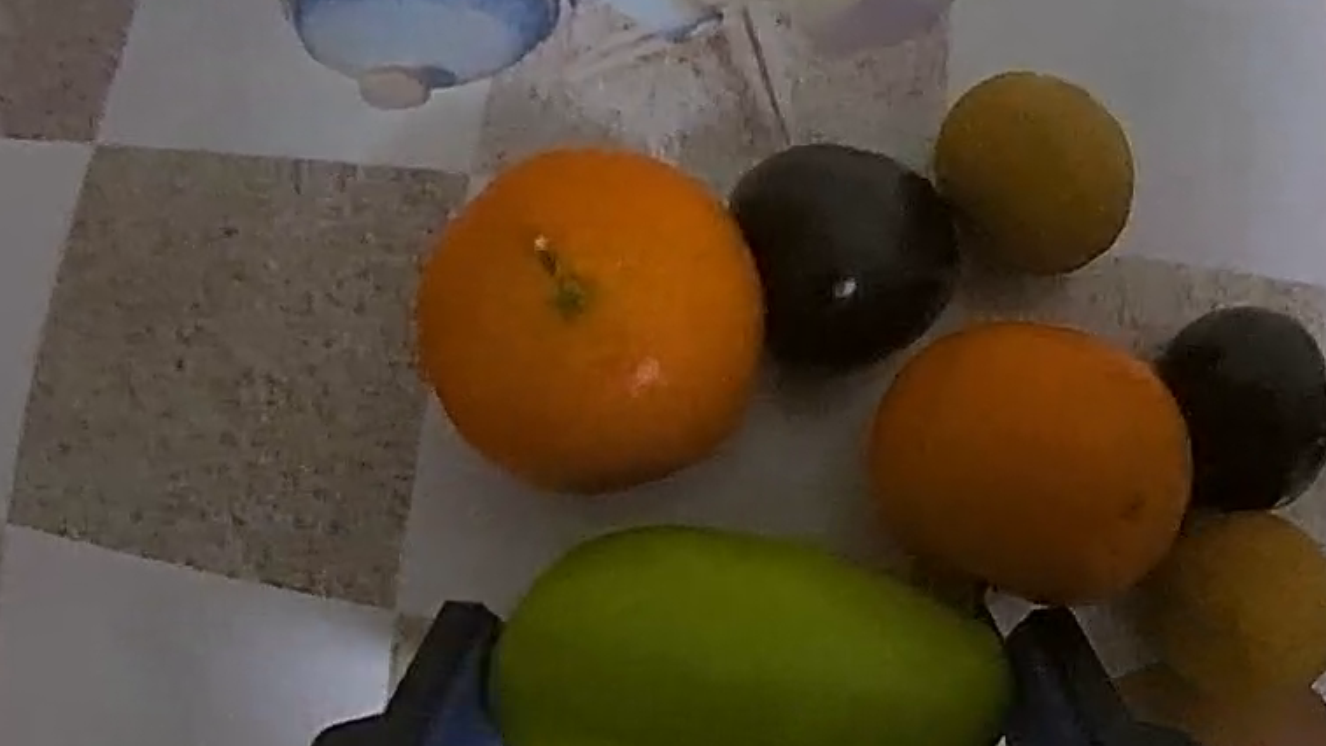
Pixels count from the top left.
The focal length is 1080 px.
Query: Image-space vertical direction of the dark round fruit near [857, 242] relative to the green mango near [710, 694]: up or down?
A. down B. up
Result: B. up
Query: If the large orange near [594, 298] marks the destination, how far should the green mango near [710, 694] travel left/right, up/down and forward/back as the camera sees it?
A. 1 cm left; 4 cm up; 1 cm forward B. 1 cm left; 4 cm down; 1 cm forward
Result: A. 1 cm left; 4 cm up; 1 cm forward
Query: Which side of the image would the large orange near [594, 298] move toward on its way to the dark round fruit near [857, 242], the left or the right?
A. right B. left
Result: A. right
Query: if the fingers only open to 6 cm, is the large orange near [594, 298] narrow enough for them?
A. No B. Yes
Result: B. Yes
